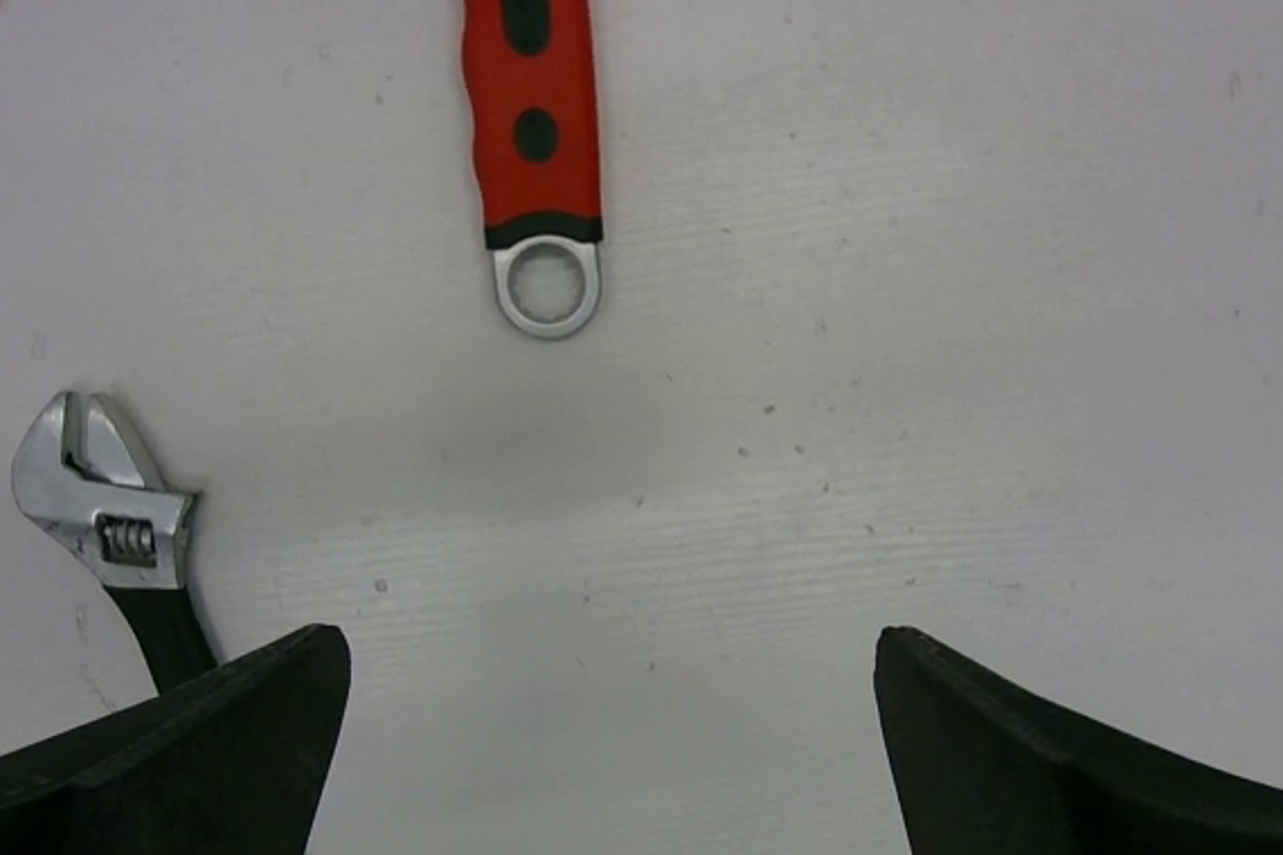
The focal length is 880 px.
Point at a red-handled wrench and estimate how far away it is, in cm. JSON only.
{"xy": [530, 68], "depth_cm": 23.3}
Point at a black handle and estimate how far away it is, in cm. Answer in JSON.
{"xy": [165, 624], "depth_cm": 26.9}
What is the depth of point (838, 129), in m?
0.257
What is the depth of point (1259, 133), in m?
0.266
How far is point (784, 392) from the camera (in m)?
0.274
